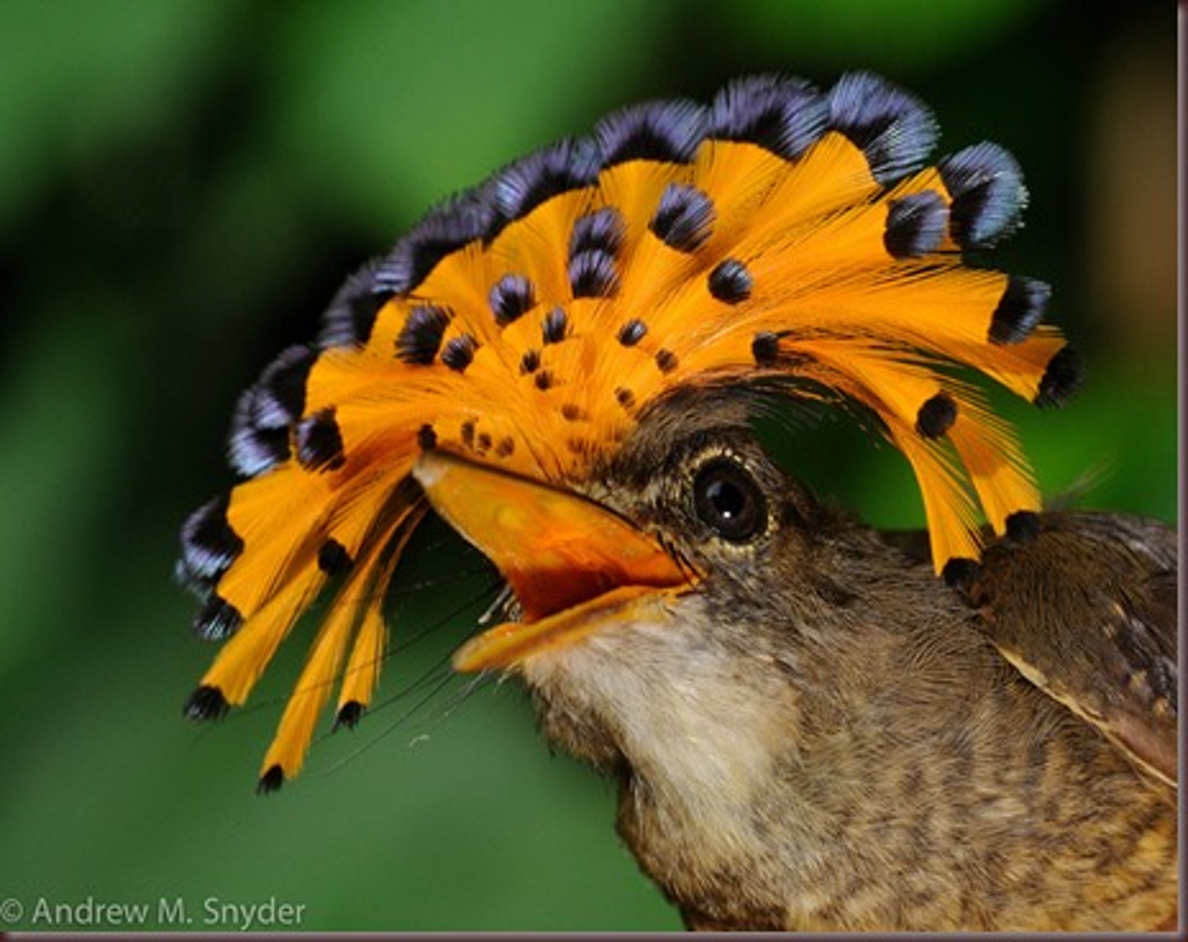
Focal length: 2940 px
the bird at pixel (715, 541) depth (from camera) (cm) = 19.2
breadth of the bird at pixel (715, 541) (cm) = 4.7
